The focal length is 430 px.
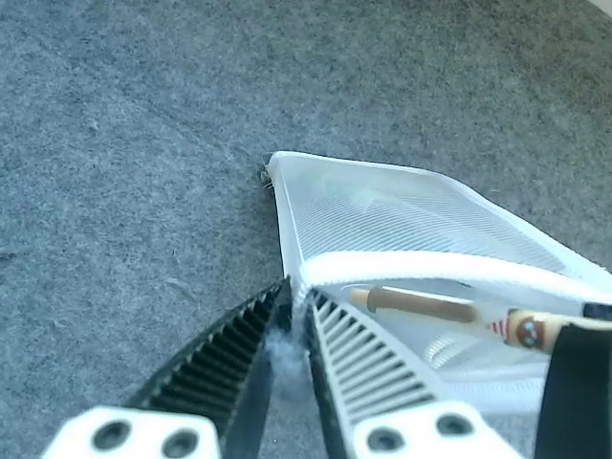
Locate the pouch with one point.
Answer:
[412, 216]

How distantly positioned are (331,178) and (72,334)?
18.9cm

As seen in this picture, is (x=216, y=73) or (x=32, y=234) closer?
(x=32, y=234)

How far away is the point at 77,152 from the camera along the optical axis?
0.280 meters

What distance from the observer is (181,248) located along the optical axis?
28.2 cm

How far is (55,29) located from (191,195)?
0.467 ft

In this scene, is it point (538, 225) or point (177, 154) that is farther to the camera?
point (538, 225)

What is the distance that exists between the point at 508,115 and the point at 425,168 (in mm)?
81

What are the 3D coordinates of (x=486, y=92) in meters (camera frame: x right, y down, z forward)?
(0.137, -0.103, 0.329)

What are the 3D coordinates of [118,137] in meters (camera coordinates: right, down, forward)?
(-0.123, -0.060, 0.285)

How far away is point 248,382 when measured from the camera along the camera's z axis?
92mm

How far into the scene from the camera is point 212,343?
0.334ft

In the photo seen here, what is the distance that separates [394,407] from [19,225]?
0.892 ft

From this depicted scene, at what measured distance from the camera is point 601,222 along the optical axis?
332mm

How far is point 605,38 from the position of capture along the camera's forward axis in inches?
13.87

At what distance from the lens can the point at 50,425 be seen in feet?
0.851

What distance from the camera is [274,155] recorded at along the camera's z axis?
293mm

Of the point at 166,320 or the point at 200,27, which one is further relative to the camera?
the point at 200,27
